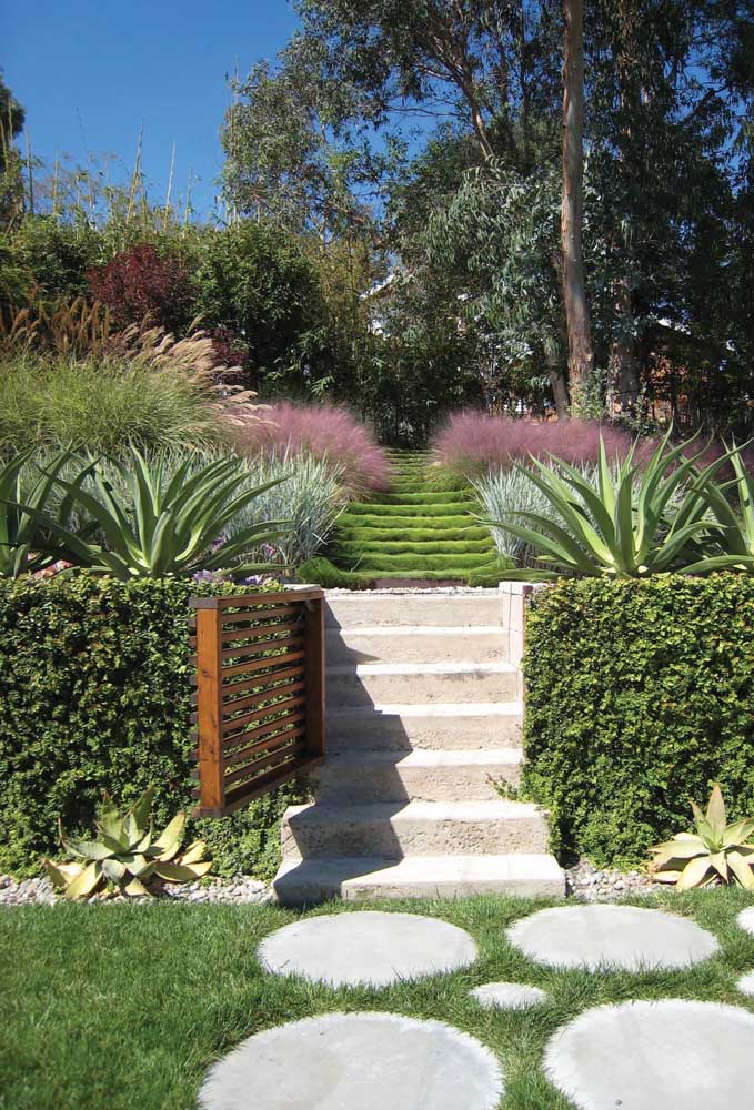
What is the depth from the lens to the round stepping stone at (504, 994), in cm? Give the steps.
Opposite edges: (471, 994), (545, 999)
Real size parallel to the image plane ≈ 24.8 cm
Size in the image = √((545 - 471)² + (999 - 994)²) = 74 px
Focal length ≈ 850 px
Distance from the camera = focal length × real size / size in the image = 850 × 24.8 / 74 = 284.9 cm
